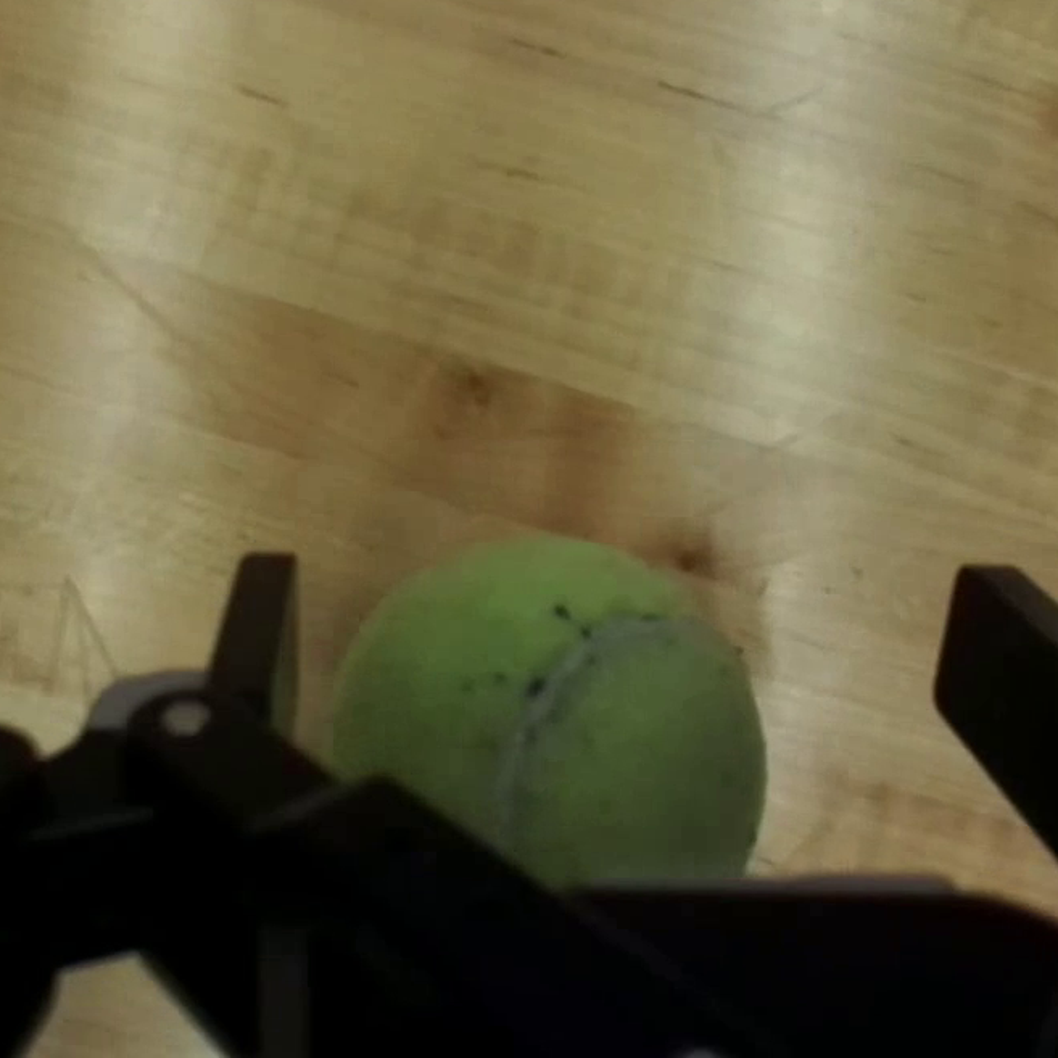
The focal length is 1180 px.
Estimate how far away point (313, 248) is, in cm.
21.3
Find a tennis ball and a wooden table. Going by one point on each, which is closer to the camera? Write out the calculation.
Tennis ball: pixel (556, 728), depth ≈ 15.9 cm
Wooden table: pixel (411, 271), depth ≈ 21.4 cm
Comparison: 15.9 < 21.4
Answer: tennis ball
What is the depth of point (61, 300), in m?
0.212
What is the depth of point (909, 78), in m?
0.218
